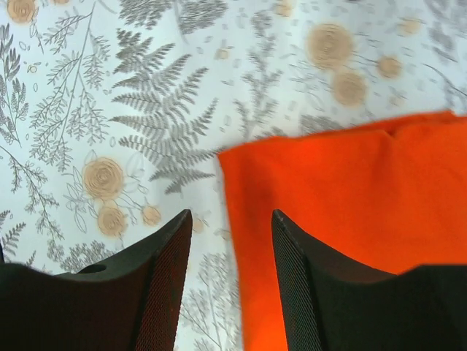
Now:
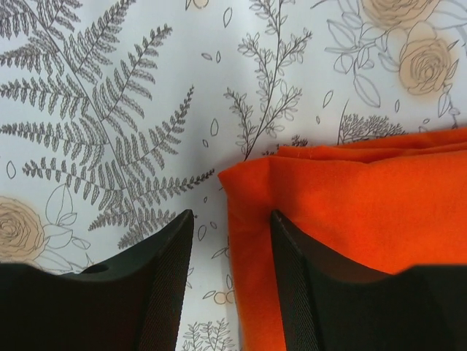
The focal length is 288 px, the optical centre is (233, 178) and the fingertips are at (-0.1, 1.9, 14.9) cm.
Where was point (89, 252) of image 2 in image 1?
[147, 196]
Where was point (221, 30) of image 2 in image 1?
[233, 69]
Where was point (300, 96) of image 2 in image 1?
[276, 104]
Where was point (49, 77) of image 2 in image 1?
[142, 92]
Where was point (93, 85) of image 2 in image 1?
[163, 96]
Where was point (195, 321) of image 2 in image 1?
[208, 252]
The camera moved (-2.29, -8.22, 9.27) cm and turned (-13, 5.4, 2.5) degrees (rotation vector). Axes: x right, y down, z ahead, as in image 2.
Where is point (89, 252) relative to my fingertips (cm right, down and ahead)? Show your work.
Match in image 1: (147, 196)
Lens distortion: small
Without the rotation = (147, 196) rotated by (13, -5.4, -2.5) degrees = (115, 134)
Shift in y = 134 - 252 = -118 px
Pixels from centre = 134 - 178 = -44 px
Depth = (focal length * move down - pixels from centre * move ahead) / shift = (288 * (-8.22) - (-44) * 9.27) / (-118) = (-2367.36 - (-407.88)) / (-118) = -1959.48 / (-118) = 16.6 cm
Right of the camera = (x - centre x) * depth / focal length = (89 - 233) * 16.6 / 288 = -8.3 cm
Down from the camera = (y - centre y) * depth / focal length = (252 - 178) * 16.6 / 288 = 4.3 cm
Offset = (right, down, depth) - fingertips = (-8.3, 4.3, 16.6) - (-0.1, 1.9, 14.9) = (-8.2, 2.4, 1.7) cm
If I closed now, would that point be between the fingertips? no
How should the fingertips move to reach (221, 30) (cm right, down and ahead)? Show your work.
Match in image 1: (233, 69)
Lens distortion: small
Without the rotation = (233, 69) rotated by (13, -5.4, -2.5) degrees = (197, -14)
Shift in y = -14 - 30 = -44 px
Pixels from centre = -14 - 178 = -192 px
Depth = (focal length * move down - pixels from centre * move ahead) / shift = (288 * (-8.22) - (-192) * 9.27) / (-44) = (-2367.36 - (-1779.84)) / (-44) = -587.52 / (-44) = 13.4 cm
Right of the camera = (x - centre x) * depth / focal length = (221 - 233) * 13.4 / 288 = -0.6 cm
Down from the camera = (y - centre y) * depth / focal length = (30 - 178) * 13.4 / 288 = -6.9 cm
Offset = (right, down, depth) - fingertips = (-0.6, -6.9, 13.4) - (-0.1, 1.9, 14.9) = (-0.5, -8.8, -1.5) cm
If I closed now, would that point be between the fingertips? no
